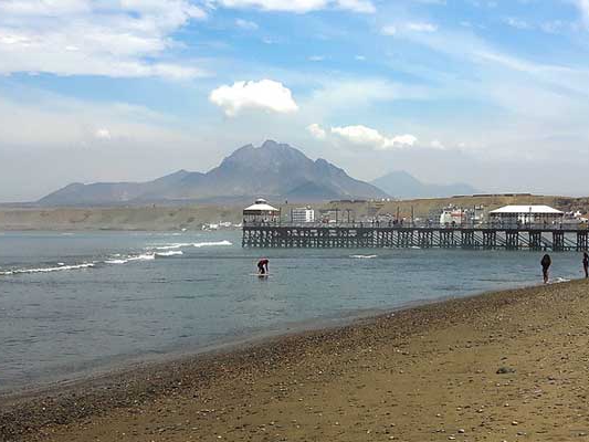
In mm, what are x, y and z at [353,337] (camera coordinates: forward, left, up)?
(19416, -1508, -3005)

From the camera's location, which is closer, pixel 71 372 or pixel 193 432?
pixel 193 432

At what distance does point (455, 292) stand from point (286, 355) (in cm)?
2254

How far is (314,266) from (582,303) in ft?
128

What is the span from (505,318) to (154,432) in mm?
12400

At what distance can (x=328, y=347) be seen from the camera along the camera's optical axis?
1776 centimetres

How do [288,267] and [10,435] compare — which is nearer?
[10,435]

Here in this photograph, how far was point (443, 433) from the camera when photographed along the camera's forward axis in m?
8.68

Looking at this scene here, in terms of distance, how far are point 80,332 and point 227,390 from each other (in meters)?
12.6

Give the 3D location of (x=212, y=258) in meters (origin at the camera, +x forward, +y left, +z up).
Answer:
(76.88, 8.37, -3.79)

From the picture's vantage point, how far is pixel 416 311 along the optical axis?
86.8ft

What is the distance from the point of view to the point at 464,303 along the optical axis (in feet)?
92.2

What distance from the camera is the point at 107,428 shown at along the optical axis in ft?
36.4

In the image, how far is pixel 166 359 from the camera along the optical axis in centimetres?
1875

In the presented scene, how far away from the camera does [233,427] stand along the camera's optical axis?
10191 millimetres

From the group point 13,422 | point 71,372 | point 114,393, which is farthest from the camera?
point 71,372

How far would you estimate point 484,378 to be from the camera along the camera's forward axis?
11.8 meters

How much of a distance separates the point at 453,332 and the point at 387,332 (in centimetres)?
214

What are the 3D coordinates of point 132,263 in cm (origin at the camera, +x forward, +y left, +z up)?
(6597, 1429, -375)

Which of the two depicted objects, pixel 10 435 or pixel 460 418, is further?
pixel 10 435

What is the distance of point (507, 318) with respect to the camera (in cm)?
2015

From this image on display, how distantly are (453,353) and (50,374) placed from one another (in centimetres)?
917

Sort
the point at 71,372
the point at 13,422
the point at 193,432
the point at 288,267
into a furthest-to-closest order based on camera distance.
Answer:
the point at 288,267
the point at 71,372
the point at 13,422
the point at 193,432
